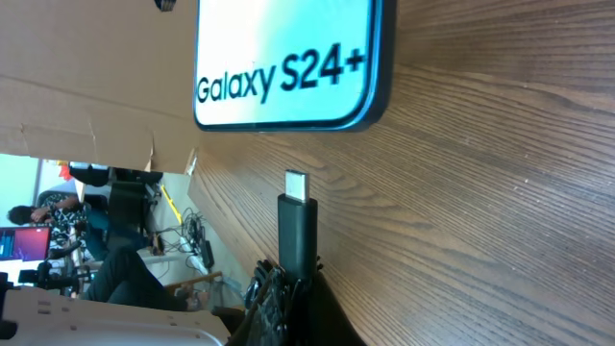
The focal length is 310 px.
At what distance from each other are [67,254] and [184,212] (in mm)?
895

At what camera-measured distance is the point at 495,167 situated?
301 mm

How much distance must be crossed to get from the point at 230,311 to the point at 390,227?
217 mm

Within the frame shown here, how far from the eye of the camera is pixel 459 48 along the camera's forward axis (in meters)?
0.339

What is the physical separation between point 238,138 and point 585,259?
0.589 metres

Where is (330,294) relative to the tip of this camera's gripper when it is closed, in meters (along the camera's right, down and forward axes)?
(0.006, -0.005, -0.020)

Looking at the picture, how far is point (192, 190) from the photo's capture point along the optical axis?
84.0 cm

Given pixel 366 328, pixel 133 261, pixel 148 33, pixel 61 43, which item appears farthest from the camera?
pixel 133 261

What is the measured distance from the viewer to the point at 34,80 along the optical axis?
60.1 centimetres

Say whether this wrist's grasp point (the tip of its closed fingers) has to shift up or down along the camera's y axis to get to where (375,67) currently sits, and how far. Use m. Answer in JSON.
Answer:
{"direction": "up", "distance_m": 0.055}

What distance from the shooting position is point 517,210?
11.19 inches

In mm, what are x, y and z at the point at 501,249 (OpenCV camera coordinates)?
(185, 73, 291)

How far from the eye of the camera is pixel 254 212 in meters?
0.607

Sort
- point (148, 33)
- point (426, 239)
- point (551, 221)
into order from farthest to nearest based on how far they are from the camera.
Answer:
point (148, 33)
point (426, 239)
point (551, 221)

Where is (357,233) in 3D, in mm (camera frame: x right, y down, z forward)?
(71, 82, 417)

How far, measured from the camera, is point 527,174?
0.281m

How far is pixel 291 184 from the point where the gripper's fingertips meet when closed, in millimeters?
33

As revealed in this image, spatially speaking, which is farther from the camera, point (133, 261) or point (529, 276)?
point (133, 261)

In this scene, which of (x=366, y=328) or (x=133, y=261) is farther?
(x=133, y=261)

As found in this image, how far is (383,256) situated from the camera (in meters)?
0.383

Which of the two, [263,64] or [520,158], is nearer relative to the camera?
[263,64]

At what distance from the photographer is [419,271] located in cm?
34.8

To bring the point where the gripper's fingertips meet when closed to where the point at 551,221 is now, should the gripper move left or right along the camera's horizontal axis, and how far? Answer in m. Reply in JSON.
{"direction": "right", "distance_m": 0.212}

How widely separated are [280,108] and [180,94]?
765mm

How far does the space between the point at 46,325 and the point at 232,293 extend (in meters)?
2.101

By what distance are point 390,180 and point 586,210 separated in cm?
18.5

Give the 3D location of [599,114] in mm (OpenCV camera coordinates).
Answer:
(237, -46, 249)
